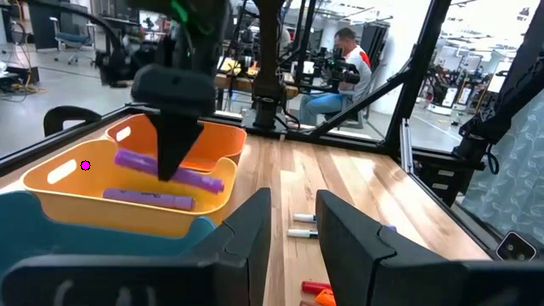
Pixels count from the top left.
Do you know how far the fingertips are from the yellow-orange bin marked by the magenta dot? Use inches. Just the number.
14.6

